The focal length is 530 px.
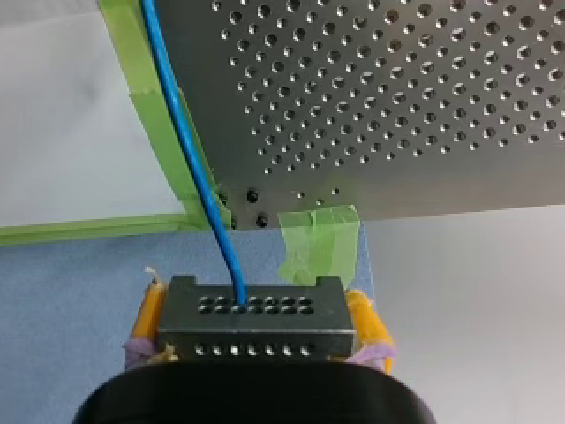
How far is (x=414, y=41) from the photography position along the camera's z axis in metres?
0.36

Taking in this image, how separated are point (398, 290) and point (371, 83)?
38.0cm

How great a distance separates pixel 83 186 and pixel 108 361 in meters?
0.28

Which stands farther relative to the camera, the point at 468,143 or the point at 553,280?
the point at 553,280

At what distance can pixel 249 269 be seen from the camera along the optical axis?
2.097 ft

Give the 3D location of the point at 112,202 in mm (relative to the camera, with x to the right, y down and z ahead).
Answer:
(-164, -9, 505)

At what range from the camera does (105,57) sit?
39.5 cm

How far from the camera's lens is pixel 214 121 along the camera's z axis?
422 millimetres

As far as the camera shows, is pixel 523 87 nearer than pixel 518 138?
Yes

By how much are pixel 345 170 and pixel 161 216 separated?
18.9cm

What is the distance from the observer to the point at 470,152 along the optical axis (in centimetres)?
41.7

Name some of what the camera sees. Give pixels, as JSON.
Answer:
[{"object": "connector", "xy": [253, 310]}]

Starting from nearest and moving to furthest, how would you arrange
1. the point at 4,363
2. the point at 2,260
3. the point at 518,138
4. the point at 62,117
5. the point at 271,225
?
the point at 518,138 → the point at 62,117 → the point at 271,225 → the point at 2,260 → the point at 4,363

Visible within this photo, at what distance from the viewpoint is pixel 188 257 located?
2.068 feet

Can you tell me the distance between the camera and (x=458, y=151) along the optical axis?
1.370 ft

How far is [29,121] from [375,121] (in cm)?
29.3

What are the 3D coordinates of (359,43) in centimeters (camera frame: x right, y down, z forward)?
(5.2, -11.4, 36.7)

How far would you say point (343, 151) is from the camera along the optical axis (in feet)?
1.41
